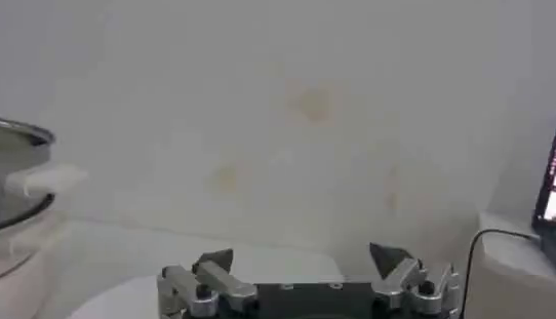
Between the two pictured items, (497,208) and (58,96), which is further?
(497,208)

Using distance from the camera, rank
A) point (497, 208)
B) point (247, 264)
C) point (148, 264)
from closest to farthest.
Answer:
point (148, 264) < point (247, 264) < point (497, 208)

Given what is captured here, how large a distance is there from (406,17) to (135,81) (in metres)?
0.54

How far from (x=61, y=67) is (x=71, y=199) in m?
0.26

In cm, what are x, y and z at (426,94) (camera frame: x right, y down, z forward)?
(30.9, -13.4, 69.3)

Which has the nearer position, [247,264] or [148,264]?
[148,264]

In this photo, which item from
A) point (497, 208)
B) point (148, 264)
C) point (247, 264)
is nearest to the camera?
point (148, 264)

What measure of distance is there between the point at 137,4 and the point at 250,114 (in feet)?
0.94

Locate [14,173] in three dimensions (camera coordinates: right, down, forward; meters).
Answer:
(-0.253, 0.014, 0.325)

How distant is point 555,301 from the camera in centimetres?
43.9

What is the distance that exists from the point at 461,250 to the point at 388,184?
0.26m

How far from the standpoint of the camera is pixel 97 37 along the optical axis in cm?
63.7

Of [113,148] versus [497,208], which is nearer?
[113,148]

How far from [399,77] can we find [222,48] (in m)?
0.36

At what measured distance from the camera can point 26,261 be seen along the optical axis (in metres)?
0.37

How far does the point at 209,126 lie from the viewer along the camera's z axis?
683mm

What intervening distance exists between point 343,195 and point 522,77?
0.45 meters

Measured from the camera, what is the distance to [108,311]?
42.0 centimetres

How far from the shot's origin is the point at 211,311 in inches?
4.70

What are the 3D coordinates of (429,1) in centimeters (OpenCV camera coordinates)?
(29.6, -30.8, 65.3)

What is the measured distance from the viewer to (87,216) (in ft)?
2.31

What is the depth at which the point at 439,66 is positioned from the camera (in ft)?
2.23

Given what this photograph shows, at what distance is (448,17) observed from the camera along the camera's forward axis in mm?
660
